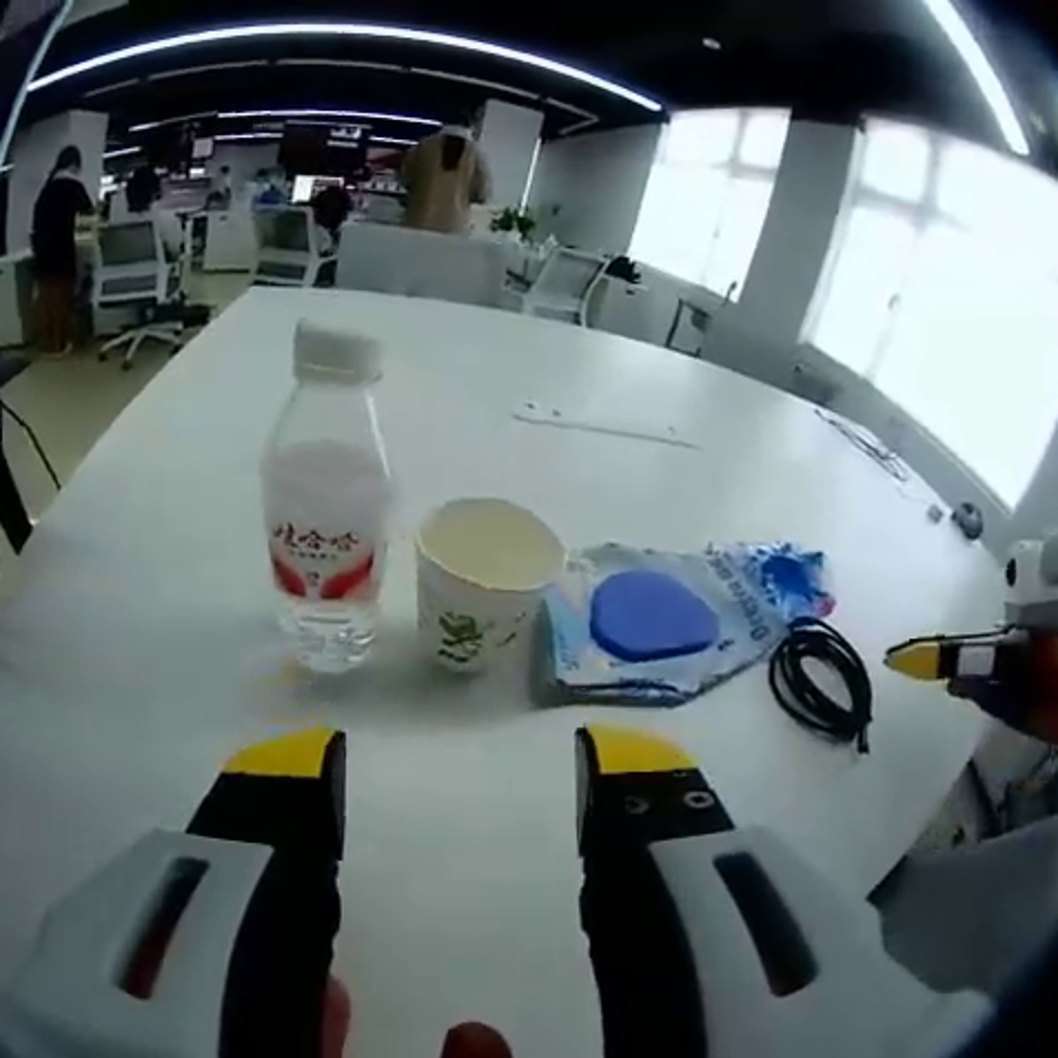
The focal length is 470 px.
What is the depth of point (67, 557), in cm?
24.2
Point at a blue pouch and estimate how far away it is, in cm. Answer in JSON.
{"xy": [755, 588], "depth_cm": 32.4}
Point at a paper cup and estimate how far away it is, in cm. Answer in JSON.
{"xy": [489, 555], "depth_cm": 22.6}
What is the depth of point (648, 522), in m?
0.42
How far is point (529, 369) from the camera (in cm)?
68.6
